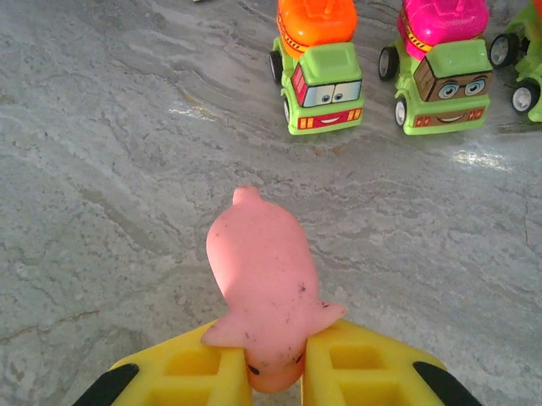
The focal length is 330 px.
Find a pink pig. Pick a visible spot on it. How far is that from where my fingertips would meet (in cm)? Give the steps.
Where the fingertips would meet: at (275, 328), depth ≈ 9.3 cm
Pink pig: at (258, 253), depth ≈ 7.9 cm
Ahead = object depth − fingertip depth = 7.9 − 9.3 = -1.4 cm
Right of the fingertips ≈ -0.4 cm
Down from the fingertips ≈ -2.3 cm
Total distance = √(ahead² + right² + down²) = √((-1.4)² + (-0.4)² + (-2.3)²) = 2.7 cm
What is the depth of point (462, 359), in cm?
10.7
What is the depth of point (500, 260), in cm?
11.6
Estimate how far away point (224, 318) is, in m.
0.08
